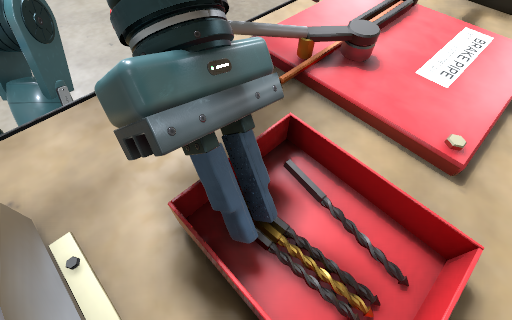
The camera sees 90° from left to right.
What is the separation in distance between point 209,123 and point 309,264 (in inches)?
5.20

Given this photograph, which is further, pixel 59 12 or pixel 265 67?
pixel 59 12

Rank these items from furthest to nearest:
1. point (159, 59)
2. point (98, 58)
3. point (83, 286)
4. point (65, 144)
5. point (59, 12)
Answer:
point (59, 12), point (98, 58), point (65, 144), point (83, 286), point (159, 59)

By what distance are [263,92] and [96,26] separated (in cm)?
247.9

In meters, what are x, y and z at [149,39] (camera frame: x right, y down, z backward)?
(-0.056, -0.063, -0.136)

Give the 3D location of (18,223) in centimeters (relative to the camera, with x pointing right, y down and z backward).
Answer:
(-17.7, 4.7, -19.3)

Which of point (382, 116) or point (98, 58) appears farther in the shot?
point (98, 58)

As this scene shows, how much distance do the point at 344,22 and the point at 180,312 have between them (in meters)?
0.420

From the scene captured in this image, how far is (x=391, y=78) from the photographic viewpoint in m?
0.314

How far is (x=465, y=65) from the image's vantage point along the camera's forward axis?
1.084 feet

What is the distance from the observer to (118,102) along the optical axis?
130 millimetres

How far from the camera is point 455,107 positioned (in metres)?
0.286

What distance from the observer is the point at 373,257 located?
0.204 m

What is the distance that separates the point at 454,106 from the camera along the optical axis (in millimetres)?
287

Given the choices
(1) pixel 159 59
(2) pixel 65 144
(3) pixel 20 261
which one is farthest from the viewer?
(2) pixel 65 144

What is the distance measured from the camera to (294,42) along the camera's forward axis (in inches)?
13.98

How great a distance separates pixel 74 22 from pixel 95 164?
250.0 centimetres

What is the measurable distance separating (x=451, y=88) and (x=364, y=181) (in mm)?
189

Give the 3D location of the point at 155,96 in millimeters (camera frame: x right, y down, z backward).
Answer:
(-48, -30, -124)

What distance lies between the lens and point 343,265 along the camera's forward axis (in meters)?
0.204

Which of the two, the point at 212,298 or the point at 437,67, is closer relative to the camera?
the point at 212,298

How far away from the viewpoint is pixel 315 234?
8.59 inches

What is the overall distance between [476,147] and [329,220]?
170 mm
